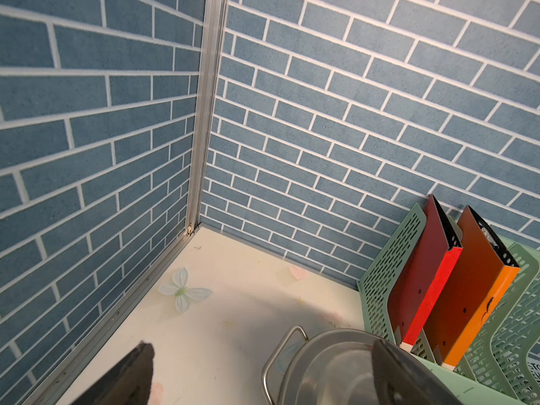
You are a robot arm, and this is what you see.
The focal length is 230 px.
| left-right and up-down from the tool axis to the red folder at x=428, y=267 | Right: 0.295 m, then down: 0.168 m. |
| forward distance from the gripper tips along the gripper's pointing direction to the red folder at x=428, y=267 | 0.258 m. |
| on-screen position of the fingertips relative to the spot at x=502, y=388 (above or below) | Above. |
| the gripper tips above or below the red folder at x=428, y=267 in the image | Below. |
